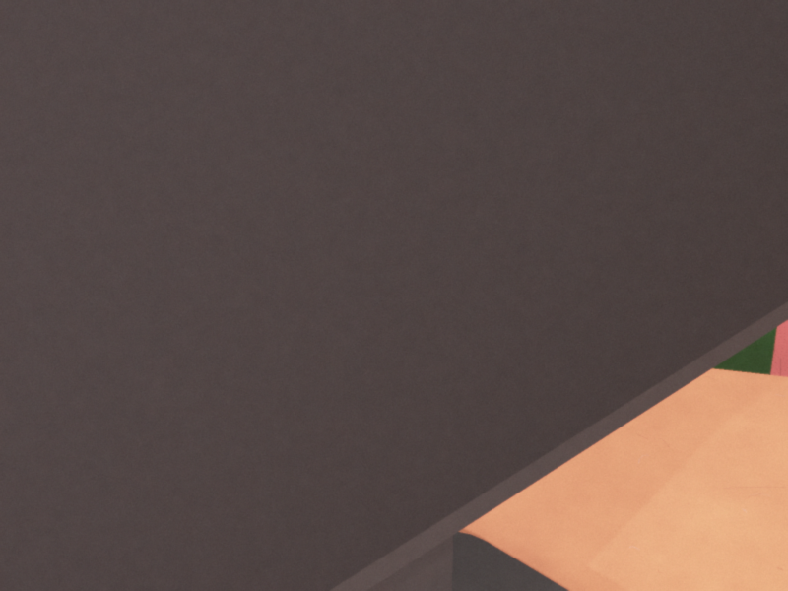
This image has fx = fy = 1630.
Tell me the distance from the viewpoint to the surface at <413, 311>.
around 53.3 cm

Am I right that the surface at <564, 410> is closer to the camera than the surface at <369, 86>, or not?
no

The surface at <734, 256> is how far from the camera?
around 67.6 cm

Please tell me the depth of the surface at <287, 248> as seen from the camera.
around 47.8 cm

